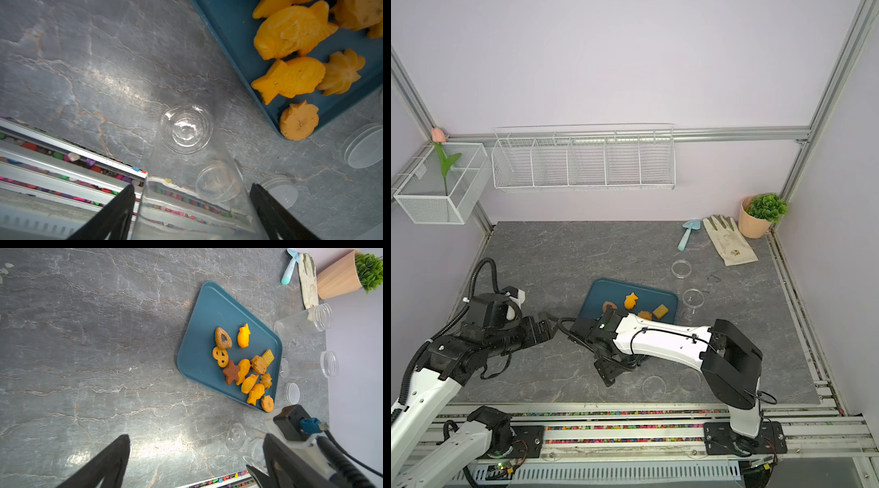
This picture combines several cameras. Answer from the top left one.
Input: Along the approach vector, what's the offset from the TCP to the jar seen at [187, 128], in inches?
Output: 2.7 in.
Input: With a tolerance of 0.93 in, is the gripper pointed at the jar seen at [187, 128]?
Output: Yes.
